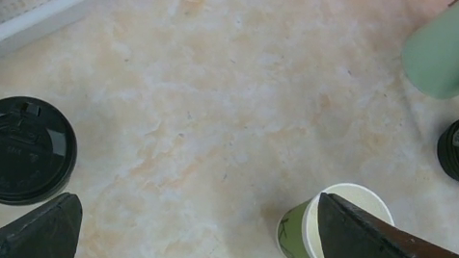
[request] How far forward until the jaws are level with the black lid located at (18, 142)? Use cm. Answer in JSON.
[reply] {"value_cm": 13.5}
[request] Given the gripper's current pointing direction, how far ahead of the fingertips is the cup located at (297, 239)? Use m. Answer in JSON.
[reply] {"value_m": 0.107}
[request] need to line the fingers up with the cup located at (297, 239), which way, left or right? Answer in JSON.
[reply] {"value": "right"}
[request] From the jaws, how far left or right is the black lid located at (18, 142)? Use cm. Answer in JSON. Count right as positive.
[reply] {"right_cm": -14.3}
